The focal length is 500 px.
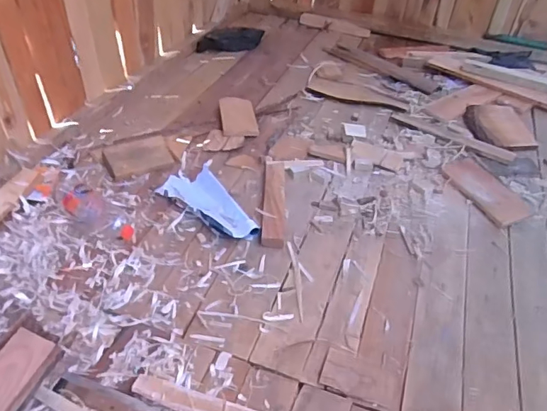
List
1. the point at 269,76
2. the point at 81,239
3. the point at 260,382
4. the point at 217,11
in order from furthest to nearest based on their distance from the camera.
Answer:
the point at 217,11, the point at 269,76, the point at 81,239, the point at 260,382

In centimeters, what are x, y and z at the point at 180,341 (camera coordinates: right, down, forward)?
(-15.6, 22.9, 83.6)

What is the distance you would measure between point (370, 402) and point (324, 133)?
811 millimetres

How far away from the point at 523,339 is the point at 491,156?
1.983ft

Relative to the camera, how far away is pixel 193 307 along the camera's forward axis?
2.951 ft

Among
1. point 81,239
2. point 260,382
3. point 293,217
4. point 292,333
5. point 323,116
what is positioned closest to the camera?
point 260,382

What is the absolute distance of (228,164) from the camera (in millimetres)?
1253

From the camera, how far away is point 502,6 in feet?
6.378

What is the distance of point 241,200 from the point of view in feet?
3.757

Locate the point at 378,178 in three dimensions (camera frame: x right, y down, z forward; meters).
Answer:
(0.264, -0.067, 1.257)

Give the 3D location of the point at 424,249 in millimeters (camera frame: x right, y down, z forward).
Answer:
(324, 94, 1072)

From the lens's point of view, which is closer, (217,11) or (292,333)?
(292,333)

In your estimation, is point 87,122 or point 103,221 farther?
point 87,122

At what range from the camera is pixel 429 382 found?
819 millimetres

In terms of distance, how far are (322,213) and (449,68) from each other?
95.6cm

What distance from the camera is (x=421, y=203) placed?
1191mm

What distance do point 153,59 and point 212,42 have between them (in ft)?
0.884

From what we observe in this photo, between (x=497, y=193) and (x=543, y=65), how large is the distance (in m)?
0.955

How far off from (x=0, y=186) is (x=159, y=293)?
0.445m

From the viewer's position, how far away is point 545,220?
1183 mm

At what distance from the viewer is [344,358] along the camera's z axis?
0.835 metres

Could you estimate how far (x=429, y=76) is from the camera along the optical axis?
69.34 inches

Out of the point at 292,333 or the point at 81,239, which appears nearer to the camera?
the point at 292,333
